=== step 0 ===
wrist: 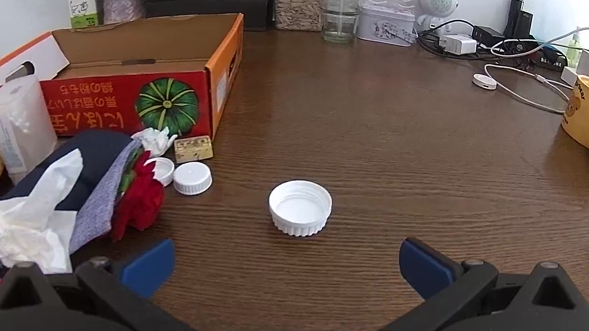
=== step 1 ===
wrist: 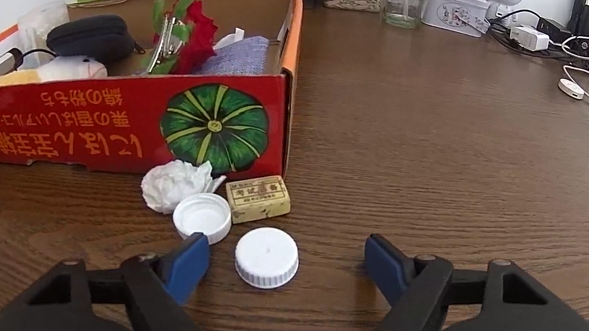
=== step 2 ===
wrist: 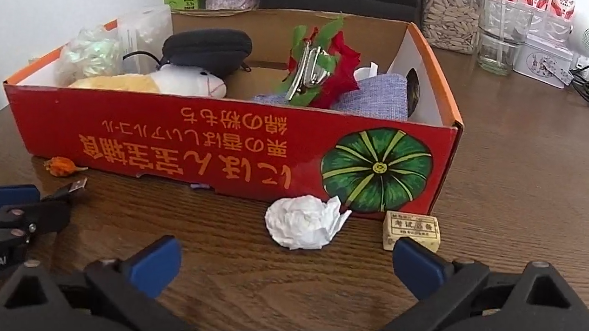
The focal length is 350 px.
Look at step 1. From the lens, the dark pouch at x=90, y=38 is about 0.241 m away.
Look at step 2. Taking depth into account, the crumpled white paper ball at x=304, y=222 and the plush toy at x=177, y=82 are 0.150 m apart.
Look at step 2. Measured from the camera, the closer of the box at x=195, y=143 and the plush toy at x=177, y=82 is the box.
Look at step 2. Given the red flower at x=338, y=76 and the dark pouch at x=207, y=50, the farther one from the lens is the dark pouch.
